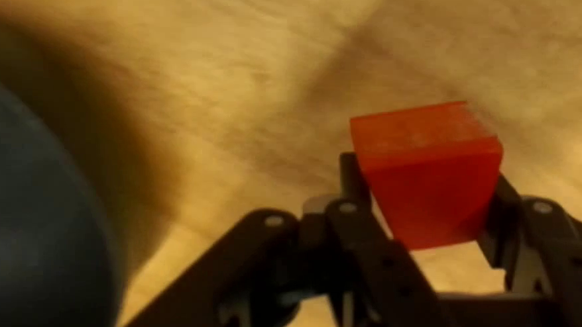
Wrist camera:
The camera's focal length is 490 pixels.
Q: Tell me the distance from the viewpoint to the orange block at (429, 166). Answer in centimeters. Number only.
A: 13.6
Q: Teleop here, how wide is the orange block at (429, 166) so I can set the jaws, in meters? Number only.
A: 0.037
